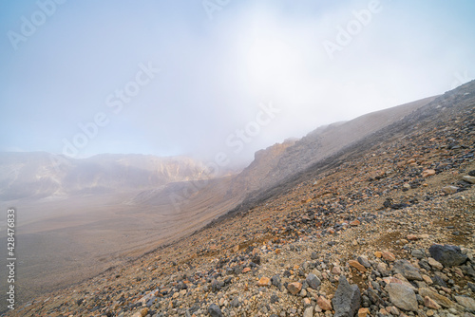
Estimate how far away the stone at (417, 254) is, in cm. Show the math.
Opposite edges: (410, 253), (424, 253)
Physical size ≈ 20.8 cm
Size in the image = 424 − 410 = 14 px
Focal length ≈ 160 px
Depth = focal length × physical size / size in the image = 160 × 20.8 / 14 = 237.7 cm
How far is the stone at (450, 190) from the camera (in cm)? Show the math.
Opposite edges: (441, 190), (458, 189)
Physical size ≈ 38.4 cm
Size in the image = √((458 − 441)² + (190 − 189)²) = 17 px
Depth = focal length × physical size / size in the image = 160 × 38.4 / 17 = 361.4 cm
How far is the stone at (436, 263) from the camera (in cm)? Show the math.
Opposite edges: (427, 259), (442, 268)
Physical size ≈ 23.6 cm
Size in the image = √((442 − 427)² + (268 − 259)²) = 17 px
Depth = focal length × physical size / size in the image = 160 × 23.6 / 17 = 222.1 cm
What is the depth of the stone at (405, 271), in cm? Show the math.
Opposite edges: (393, 264), (422, 279)
Physical size ≈ 44.7 cm
Size in the image = √((422 − 393)² + (279 − 264)²) = 33 px
Depth = focal length × physical size / size in the image = 160 × 44.7 / 33 = 216.7 cm
